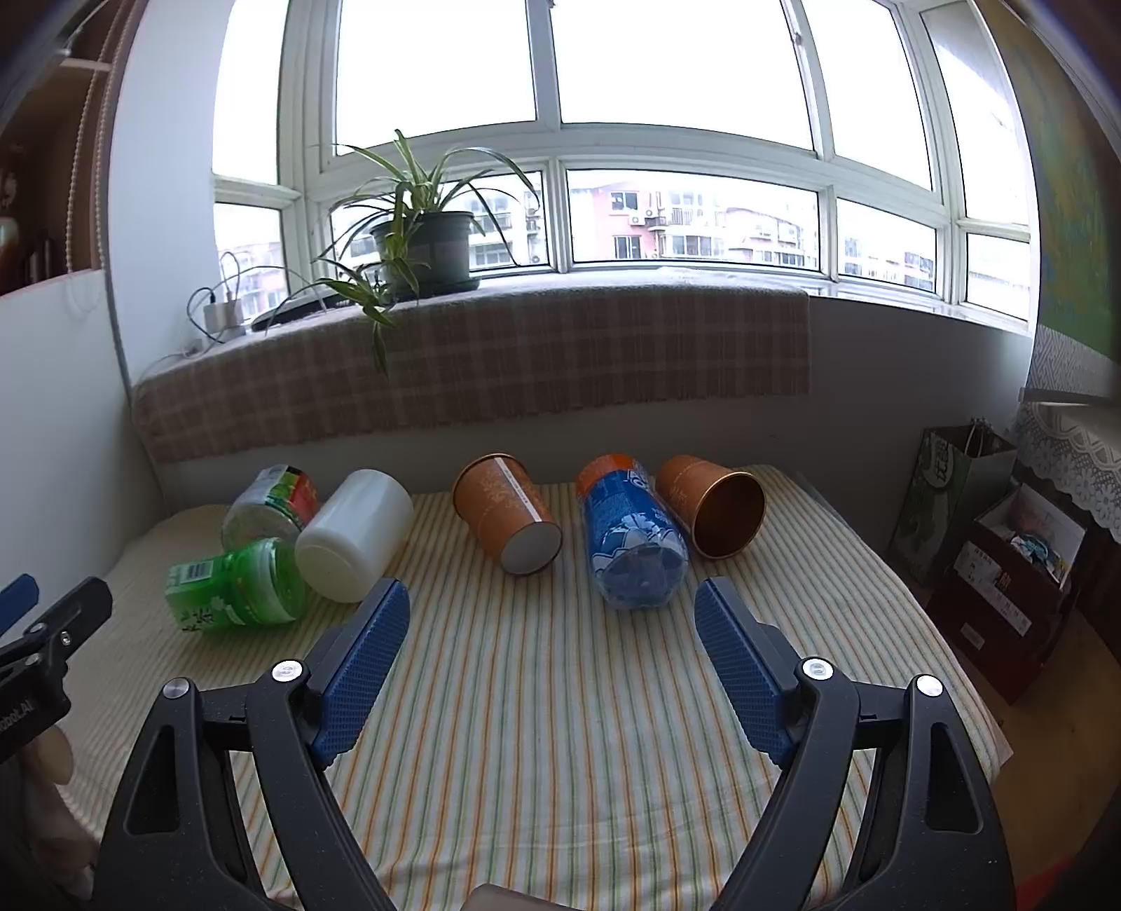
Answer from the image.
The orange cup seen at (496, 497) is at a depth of 33 cm.
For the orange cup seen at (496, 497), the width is 6 cm.
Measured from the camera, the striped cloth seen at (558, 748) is 20 cm away.
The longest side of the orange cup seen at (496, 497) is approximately 10 cm.
